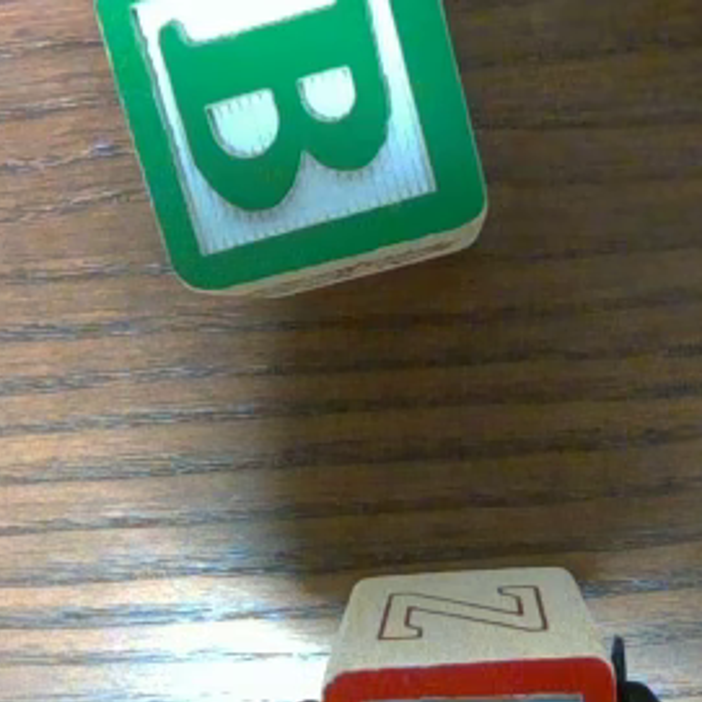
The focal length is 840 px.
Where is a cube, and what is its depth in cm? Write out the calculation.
Pixel: (291, 94)
Edge pixels: (141, 159), (459, 85)
Span in the image = sqrt((459 - 141)**2 + (159 - 85)**2) = 326 px
Real span ~ 3.0 cm
Distance = focal length * real span / span in the image = 840 * 3.0 / 326 = 7.7 cm
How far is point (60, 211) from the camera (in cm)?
10.6
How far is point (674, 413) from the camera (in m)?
0.110
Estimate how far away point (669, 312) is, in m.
0.108
